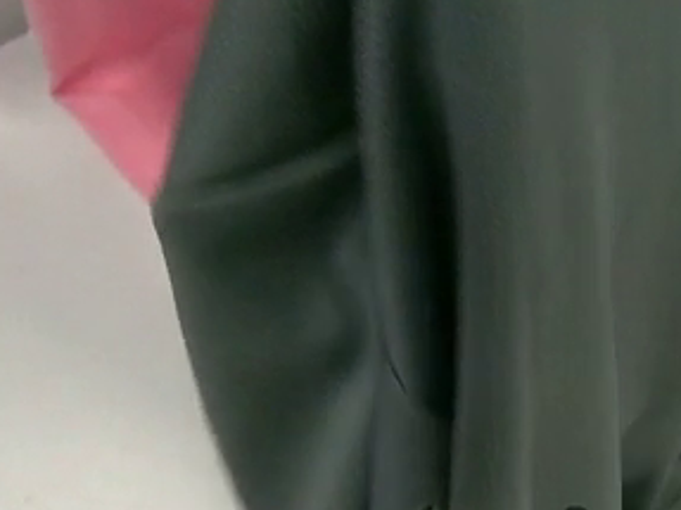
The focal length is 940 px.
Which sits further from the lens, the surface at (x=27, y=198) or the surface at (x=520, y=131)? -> The surface at (x=27, y=198)
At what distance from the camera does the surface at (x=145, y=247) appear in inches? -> 25.1 in
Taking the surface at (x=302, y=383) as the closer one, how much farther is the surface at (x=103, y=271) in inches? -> 17.0 in
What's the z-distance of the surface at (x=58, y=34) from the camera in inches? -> 27.3 in
